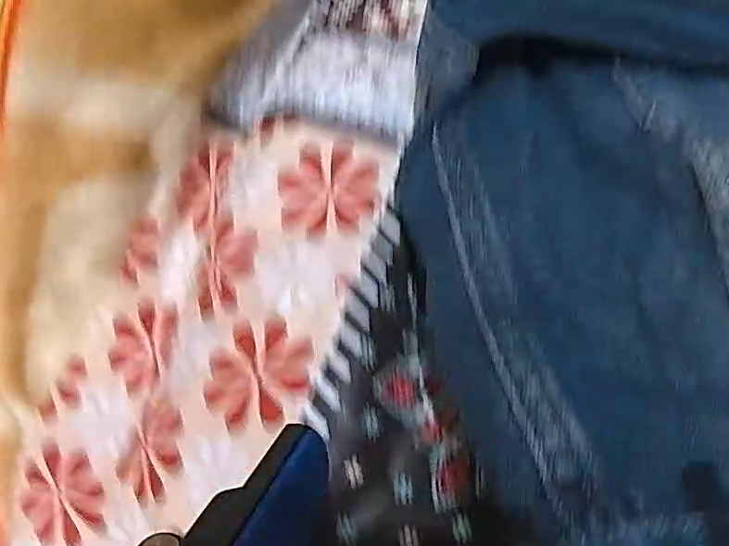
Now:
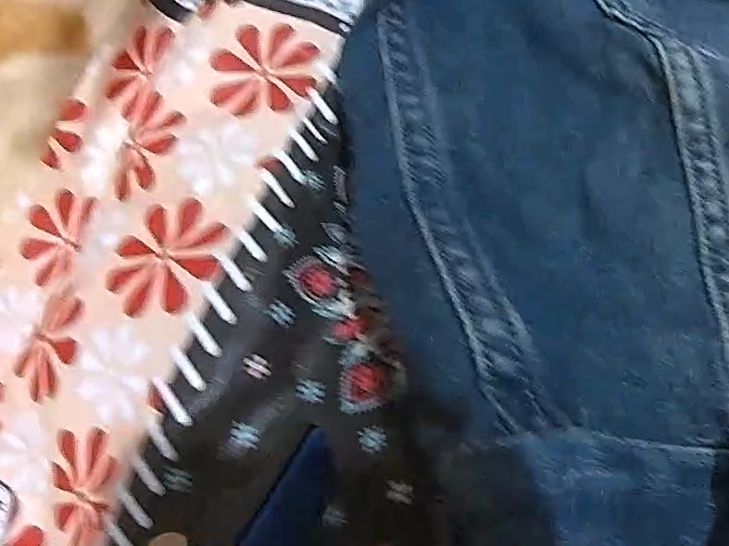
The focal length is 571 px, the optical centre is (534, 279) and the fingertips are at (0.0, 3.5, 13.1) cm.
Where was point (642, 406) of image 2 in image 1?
[694, 489]
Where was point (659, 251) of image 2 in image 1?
[705, 350]
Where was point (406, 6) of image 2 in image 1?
[455, 122]
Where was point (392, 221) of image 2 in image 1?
[462, 337]
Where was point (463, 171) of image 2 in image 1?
[523, 287]
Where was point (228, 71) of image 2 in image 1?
[294, 191]
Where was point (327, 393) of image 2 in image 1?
[418, 489]
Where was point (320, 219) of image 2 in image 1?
[398, 329]
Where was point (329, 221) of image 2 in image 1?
[406, 330]
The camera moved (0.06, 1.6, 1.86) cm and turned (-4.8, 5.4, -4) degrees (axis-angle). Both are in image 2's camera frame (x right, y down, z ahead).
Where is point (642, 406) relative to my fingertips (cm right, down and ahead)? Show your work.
Match in image 1: (694, 489)
Lens distortion: too large to triangulate
Depth ≈ 11.8 cm
Right of the camera = (x - centre x) × depth / focal length = (642 - 534) × 11.8 / 571 = 2.2 cm
Down from the camera = (y - centre y) × depth / focal length = (406 - 279) × 11.8 / 571 = 2.6 cm
From the fingertips = (right, down, depth) - fingertips = (2.2, 2.6, 11.8) - (0.0, 3.5, 13.1) = (2.2, -0.9, -1.3) cm
Is that point where the fingertips would close? maybe
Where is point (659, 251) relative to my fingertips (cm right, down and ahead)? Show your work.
Match in image 1: (705, 350)
Lens distortion: small
Without the rotation = (705, 350) rotated by (4.8, -5.4, 4) degrees = (643, 310)
Disparity in y = 310 - 251 = 59 px
Pixels from centre = 310 - 279 = 31 px
Depth = (focal length × move down - pixels from centre × move ahead) / disparity = (571 × 1.6 - 31 × 1.86) / 59 = (913.6 - 57.66) / 59 = 855.94 / 59 = 14.5 cm
Right of the camera = (x - centre x) × depth / focal length = (659 - 534) × 14.5 / 571 = 3.2 cm
Down from the camera = (y - centre y) × depth / focal length = (251 - 279) × 14.5 / 571 = -0.7 cm
From the fingertips = (right, down, depth) - fingertips = (3.2, -0.7, 14.5) - (0.0, 3.5, 13.1) = (3.2, -4.2, 1.4) cm
Is that point where the fingertips would close? no
